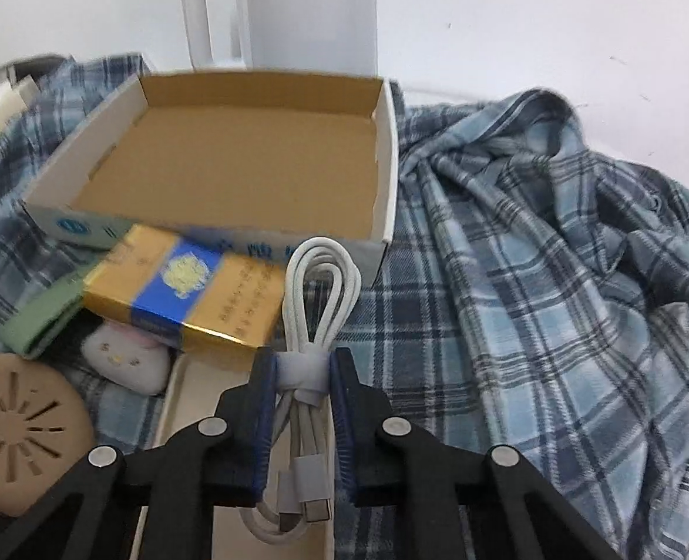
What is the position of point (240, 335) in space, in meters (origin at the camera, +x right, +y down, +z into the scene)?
(-0.040, 0.022, 0.135)

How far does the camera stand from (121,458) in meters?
0.06

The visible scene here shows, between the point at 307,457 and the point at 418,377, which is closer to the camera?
the point at 307,457

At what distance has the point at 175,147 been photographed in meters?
0.26

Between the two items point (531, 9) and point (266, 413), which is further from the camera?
point (531, 9)

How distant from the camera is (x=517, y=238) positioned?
8.65 inches

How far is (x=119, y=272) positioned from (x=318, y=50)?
0.27 meters

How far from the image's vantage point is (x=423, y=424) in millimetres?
148

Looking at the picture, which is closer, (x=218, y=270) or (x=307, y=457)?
(x=307, y=457)

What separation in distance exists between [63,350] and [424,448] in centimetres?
18.9

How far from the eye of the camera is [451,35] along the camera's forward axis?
35.4cm

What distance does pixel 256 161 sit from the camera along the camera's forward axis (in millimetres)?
255

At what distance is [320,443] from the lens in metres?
0.11

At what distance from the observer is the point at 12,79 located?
12.56 inches

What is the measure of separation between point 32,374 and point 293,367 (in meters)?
0.13

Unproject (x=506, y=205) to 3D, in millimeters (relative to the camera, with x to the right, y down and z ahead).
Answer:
(109, -47, 219)

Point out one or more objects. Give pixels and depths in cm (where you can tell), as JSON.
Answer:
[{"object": "coiled white cable", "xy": [312, 319]}, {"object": "small white plush", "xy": [126, 352], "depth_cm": 13.8}, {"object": "empty cardboard box", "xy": [387, 178], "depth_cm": 19.7}]

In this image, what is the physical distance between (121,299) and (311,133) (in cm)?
20.7
